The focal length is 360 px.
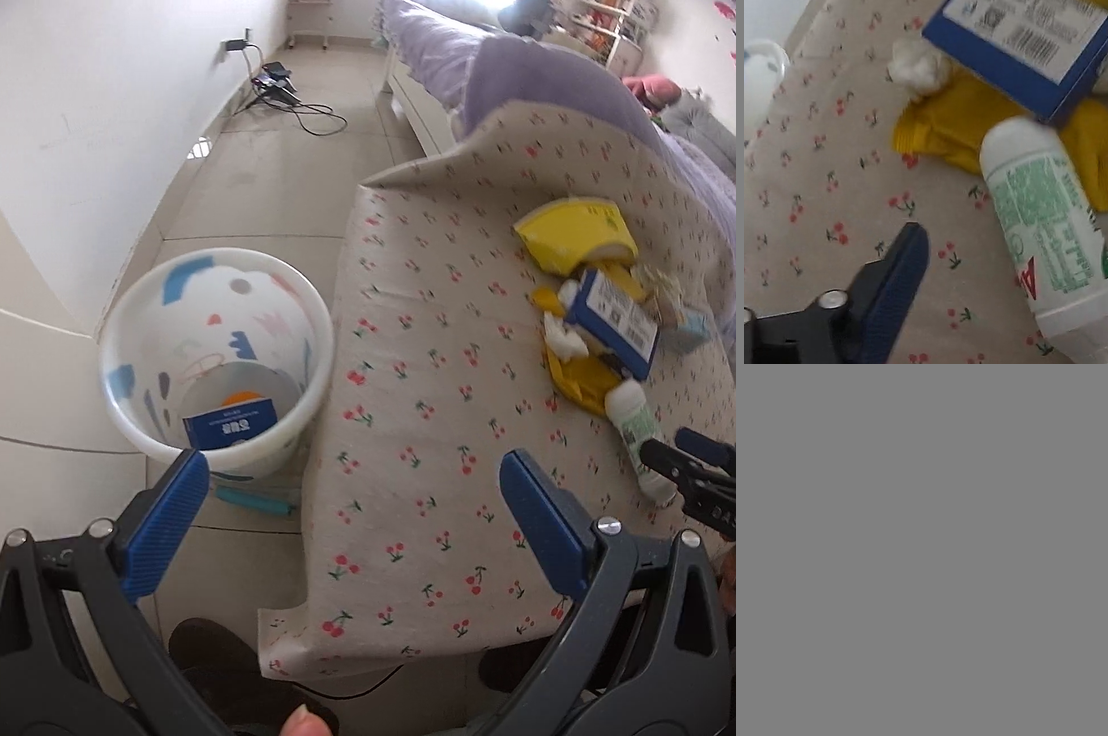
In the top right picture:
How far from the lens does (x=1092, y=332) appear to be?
0.368 feet

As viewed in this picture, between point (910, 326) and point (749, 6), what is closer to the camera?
point (910, 326)

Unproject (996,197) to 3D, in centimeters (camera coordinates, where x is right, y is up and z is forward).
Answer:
(3.0, -0.7, 14.9)

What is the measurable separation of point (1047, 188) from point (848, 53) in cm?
20.0

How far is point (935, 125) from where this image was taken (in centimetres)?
19.0

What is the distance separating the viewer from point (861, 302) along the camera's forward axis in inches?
3.29

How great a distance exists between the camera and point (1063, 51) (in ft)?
0.450

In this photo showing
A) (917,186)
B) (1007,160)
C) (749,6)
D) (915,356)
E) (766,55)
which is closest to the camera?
(1007,160)

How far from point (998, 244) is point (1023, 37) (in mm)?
99

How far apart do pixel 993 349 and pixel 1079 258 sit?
0.067 meters

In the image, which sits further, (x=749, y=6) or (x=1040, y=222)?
(x=749, y=6)

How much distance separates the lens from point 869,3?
0.283 meters

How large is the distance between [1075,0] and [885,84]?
0.141 m

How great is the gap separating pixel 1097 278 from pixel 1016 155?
59 millimetres

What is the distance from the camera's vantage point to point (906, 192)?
0.663 ft

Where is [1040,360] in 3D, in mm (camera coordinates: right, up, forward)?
(46, -84, 144)

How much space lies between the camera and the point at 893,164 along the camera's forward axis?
212 millimetres

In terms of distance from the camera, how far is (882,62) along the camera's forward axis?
0.248 m

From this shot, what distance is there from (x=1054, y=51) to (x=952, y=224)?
0.324 ft

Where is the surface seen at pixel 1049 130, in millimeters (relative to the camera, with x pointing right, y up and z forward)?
(52, 21, 144)

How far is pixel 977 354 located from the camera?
0.515ft

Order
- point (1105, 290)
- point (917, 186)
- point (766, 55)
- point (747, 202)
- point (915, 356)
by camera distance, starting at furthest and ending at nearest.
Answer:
point (766, 55), point (747, 202), point (917, 186), point (915, 356), point (1105, 290)

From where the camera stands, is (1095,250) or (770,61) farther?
(770,61)
